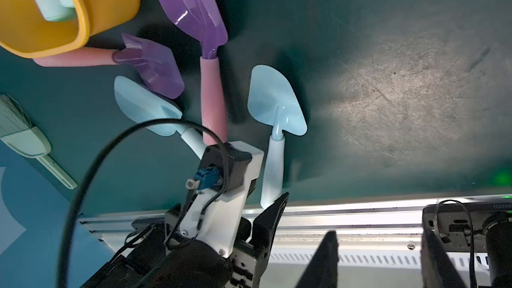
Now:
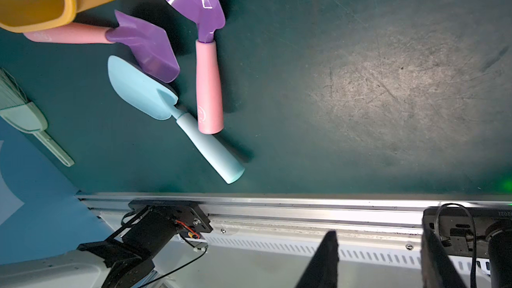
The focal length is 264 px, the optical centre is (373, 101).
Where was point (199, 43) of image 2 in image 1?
[203, 59]
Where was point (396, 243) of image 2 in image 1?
[398, 244]
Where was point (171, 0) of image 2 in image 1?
[176, 21]
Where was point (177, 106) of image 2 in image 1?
[181, 121]
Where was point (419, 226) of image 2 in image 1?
[420, 225]
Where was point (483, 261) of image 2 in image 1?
[482, 255]
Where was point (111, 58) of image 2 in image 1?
[118, 78]
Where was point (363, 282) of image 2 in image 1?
[366, 287]
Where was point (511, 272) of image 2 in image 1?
[507, 261]
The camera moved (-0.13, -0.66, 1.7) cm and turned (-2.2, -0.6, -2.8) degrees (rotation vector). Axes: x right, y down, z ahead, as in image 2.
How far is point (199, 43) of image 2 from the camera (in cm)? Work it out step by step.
Same point in image 1: (203, 59)
Lens distortion: small
With the camera's turn undone = (203, 59) rotated by (2.2, 0.6, 2.8) degrees = (208, 41)
Parallax in x = 208 - 199 = 9 px, too small to triangulate
Depth ≈ 26.6 cm
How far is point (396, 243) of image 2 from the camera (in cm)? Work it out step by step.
Same point in image 1: (398, 244)
Lens distortion: small, but non-square pixels can throw off triangulation
Depth ≈ 35.3 cm
